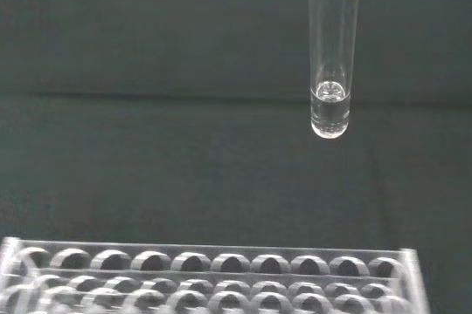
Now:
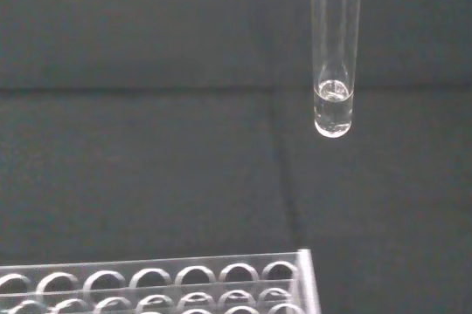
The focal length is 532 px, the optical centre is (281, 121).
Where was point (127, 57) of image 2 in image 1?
[228, 72]
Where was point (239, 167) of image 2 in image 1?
[333, 175]
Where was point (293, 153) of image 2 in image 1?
[384, 163]
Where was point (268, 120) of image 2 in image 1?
[359, 133]
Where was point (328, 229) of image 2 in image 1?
[421, 237]
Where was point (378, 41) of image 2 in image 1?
[463, 60]
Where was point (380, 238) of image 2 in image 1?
out of view
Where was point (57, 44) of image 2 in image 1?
[166, 59]
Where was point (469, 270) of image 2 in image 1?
out of view
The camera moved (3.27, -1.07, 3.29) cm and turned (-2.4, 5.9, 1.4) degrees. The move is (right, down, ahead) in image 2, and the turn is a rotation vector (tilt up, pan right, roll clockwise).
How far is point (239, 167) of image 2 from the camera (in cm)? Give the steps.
Same point in image 1: (333, 175)
Lens distortion: small
With the camera's turn undone = (333, 175) rotated by (2.4, -5.9, -1.4) degrees = (279, 152)
Disparity in x = 279 - 239 = 40 px
Pixels from centre = 279 - 281 = -2 px
Depth = (focal length · move right - pixels from centre · move ahead) / disparity = (532 · 3.27 - (-2) · 3.29) / 40 = (1739.64 - (-6.58)) / 40 = 1746.22 / 40 = 43.7 cm
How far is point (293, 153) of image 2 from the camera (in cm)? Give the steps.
Same point in image 1: (384, 163)
Lens distortion: small
With the camera's turn undone = (384, 163) rotated by (2.4, -5.9, -1.4) degrees = (329, 138)
Disparity in x = 329 - 293 = 36 px
Pixels from centre = 329 - 281 = 48 px
Depth = (focal length · move right - pixels from centre · move ahead) / disparity = (532 · 3.27 - 48 · 3.29) / 36 = (1739.64 - 157.92) / 36 = 1581.72 / 36 = 43.9 cm
